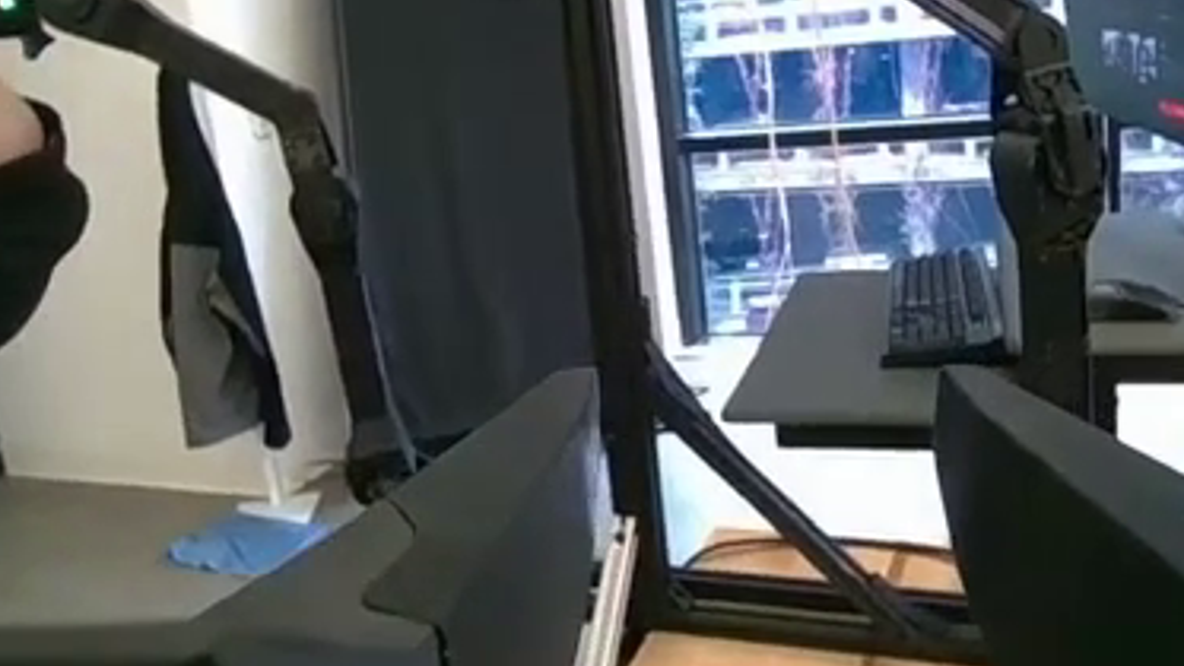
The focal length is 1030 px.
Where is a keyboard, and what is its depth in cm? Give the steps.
Position in the image: (941, 283)
Opposite edges: (890, 311), (997, 304)
Size in the image = √((997 - 890)² + (311 - 304)²) = 107 px
True size ≈ 14.8 cm
Depth = focal length · true size / size in the image = 1030 · 14.8 / 107 = 142.5 cm
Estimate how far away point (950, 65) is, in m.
3.722
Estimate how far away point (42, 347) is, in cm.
342.1
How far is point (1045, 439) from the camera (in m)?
0.085
